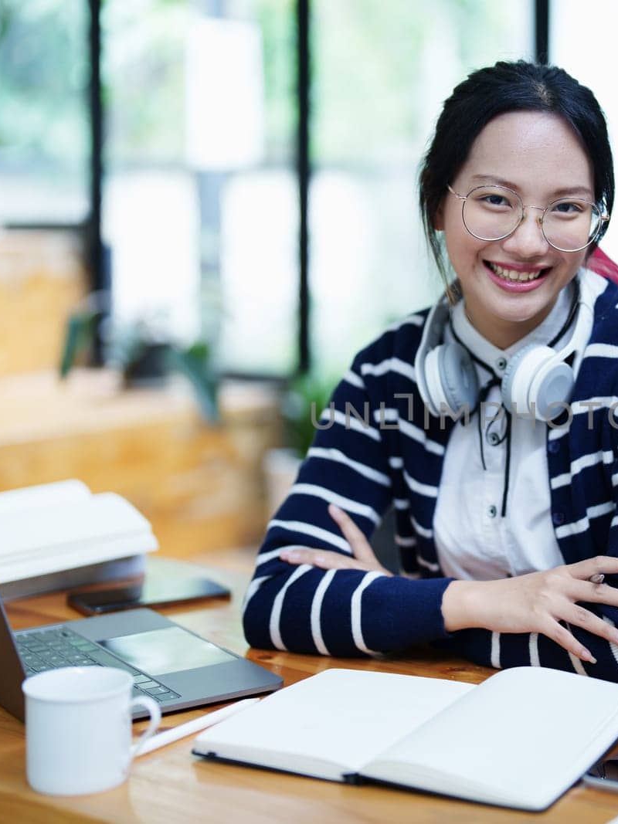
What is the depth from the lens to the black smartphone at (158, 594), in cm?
251.3
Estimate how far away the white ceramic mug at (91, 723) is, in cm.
193.2
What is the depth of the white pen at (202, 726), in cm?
205.7
